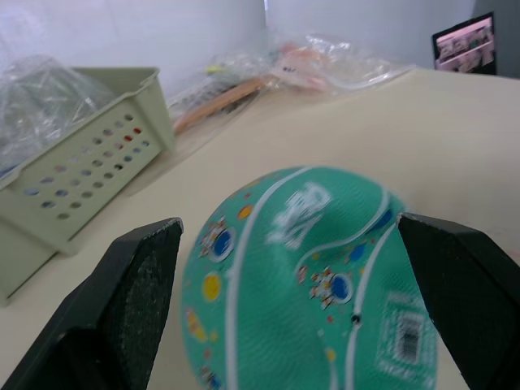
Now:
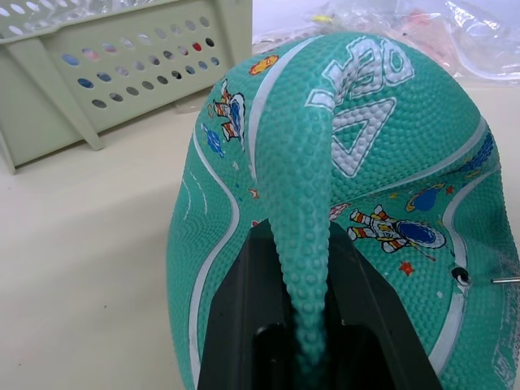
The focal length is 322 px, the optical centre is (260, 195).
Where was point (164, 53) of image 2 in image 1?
[104, 154]
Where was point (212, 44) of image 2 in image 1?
[139, 131]
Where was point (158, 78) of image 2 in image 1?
[105, 176]
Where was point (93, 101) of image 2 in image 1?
[58, 217]
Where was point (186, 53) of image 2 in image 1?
[121, 146]
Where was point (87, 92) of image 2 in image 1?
[51, 211]
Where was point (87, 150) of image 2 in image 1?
[64, 258]
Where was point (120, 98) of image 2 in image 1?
[79, 205]
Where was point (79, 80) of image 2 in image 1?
[43, 205]
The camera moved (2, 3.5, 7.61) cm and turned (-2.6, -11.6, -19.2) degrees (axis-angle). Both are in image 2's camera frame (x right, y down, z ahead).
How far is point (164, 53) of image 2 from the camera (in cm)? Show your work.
Match in image 1: (104, 154)
Lens distortion: small
Without the rotation = (104, 154) rotated by (2.6, 11.6, 19.2) degrees = (199, 107)
Shift in y = 107 - 53 = 54 px
Pixels from centre = 107 - 195 = -88 px
Depth = (focal length × move down - pixels from centre × move ahead) / shift = (322 × 3.5 - (-88) × 7.61) / 54 = (1127 - (-669.68)) / 54 = 1796.68 / 54 = 33.3 cm
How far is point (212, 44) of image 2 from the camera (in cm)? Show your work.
Match in image 1: (139, 131)
Lens distortion: small
Without the rotation = (139, 131) rotated by (2.6, 11.6, 19.2) degrees = (236, 95)
Shift in y = 95 - 44 = 51 px
Pixels from centre = 95 - 195 = -100 px
Depth = (focal length × move down - pixels from centre × move ahead) / shift = (322 × 3.5 - (-100) × 7.61) / 51 = (1127 - (-761)) / 51 = 1888 / 51 = 37.0 cm
